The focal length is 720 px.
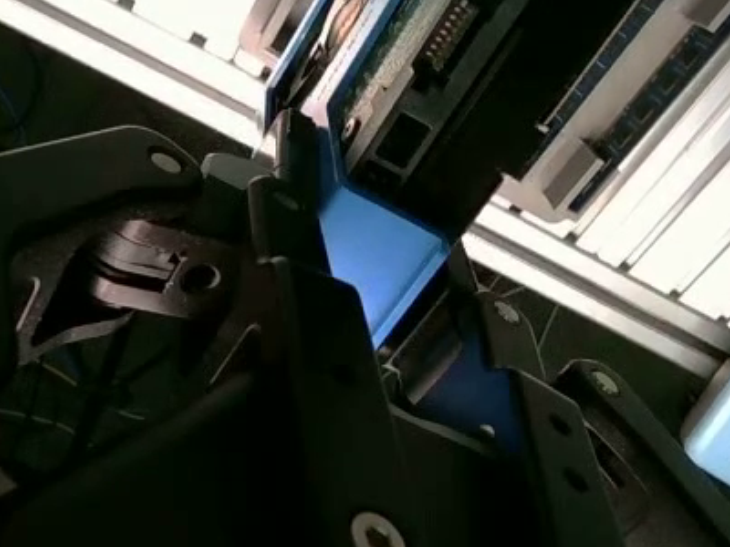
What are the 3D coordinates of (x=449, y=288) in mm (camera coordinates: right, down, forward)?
(15, 3, 135)

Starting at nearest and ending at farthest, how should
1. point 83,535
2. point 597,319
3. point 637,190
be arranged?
point 83,535, point 637,190, point 597,319

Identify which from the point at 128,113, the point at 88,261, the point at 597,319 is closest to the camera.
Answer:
the point at 88,261

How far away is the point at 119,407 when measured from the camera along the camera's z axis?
1516mm

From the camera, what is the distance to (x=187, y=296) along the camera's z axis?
10.9cm

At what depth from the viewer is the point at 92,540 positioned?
0.197 feet

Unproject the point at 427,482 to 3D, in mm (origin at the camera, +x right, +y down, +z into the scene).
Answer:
(7, 24, 86)

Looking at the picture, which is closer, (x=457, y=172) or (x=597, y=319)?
(x=457, y=172)

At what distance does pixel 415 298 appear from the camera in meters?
0.136

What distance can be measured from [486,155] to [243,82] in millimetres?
274

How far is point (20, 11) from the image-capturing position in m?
0.344

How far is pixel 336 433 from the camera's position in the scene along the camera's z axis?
75 millimetres

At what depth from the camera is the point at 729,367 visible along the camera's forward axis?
0.469m

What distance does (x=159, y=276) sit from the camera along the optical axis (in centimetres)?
10.6

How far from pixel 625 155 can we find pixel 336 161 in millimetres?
273

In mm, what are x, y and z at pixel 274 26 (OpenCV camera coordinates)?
(-44, -120, 344)

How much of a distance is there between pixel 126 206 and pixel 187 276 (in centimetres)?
1.7

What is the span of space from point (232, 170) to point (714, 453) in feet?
1.485

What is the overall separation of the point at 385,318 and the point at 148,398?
1.463 metres

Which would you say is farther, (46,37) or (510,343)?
(46,37)

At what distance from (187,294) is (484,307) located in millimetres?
51

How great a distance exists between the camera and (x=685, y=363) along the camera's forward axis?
487mm
